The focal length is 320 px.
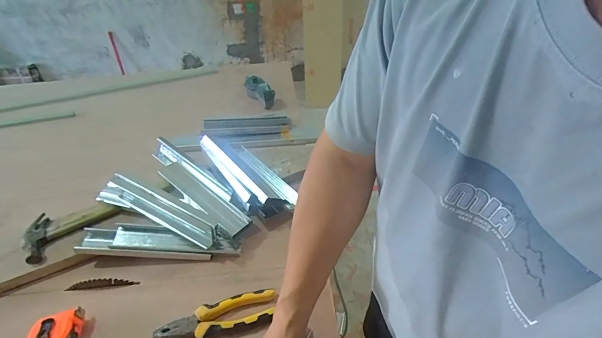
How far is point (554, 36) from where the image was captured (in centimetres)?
16.2

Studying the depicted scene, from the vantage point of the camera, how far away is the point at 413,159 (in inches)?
10.93

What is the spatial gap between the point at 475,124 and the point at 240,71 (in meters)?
1.11

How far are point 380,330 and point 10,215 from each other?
3.576 feet

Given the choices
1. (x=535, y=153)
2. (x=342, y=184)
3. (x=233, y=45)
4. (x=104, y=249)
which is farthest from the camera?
(x=233, y=45)

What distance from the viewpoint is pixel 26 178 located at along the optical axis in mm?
789

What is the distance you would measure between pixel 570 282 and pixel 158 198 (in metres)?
0.59

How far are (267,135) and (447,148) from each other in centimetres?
67.1

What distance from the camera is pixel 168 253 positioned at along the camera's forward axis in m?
0.61

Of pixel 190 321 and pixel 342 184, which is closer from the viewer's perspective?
pixel 342 184

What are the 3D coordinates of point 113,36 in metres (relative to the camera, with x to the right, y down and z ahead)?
(-1.097, -0.777, 1.901)

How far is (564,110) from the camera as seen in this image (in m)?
0.16

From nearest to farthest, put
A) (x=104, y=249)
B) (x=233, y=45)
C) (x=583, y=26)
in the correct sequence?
(x=583, y=26), (x=104, y=249), (x=233, y=45)

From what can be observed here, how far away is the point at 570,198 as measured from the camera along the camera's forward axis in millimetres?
170

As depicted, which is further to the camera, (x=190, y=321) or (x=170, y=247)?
(x=170, y=247)

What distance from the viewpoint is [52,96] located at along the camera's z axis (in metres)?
1.03

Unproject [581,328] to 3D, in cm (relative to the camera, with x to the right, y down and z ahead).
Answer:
(15.4, 8.8, 17.9)

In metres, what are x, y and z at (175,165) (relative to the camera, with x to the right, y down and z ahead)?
(-0.277, -0.009, 0.716)

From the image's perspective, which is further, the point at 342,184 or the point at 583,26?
the point at 342,184

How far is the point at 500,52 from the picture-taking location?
18.8 cm

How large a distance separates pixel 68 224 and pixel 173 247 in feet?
0.71

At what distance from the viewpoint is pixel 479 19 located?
199 mm

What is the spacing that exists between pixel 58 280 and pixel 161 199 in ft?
0.76
